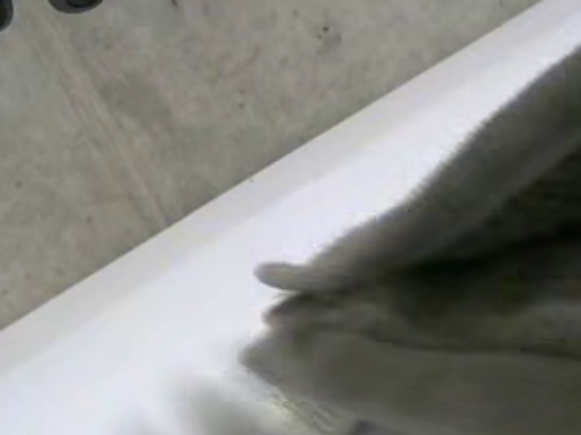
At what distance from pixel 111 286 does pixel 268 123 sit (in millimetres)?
201

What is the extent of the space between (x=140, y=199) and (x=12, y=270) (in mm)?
112

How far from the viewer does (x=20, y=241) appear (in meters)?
0.595

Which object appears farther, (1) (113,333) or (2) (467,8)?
(2) (467,8)

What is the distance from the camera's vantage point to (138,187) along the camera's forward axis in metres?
0.629

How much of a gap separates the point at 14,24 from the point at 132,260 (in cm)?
19.7

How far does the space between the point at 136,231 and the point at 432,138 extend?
0.810ft

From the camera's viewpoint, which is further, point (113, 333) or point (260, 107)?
point (260, 107)

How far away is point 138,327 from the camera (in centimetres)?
48.9

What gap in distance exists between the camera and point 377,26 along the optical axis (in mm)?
710

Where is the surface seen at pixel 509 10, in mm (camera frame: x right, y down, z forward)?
(216, -205, 767)

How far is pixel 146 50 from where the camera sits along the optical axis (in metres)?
0.628

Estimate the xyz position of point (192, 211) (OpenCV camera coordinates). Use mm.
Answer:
(-82, -5, 648)

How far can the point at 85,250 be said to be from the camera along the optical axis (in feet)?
2.016

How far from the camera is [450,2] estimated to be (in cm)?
74.0

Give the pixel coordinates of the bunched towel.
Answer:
(528,365)

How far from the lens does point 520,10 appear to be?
772 millimetres
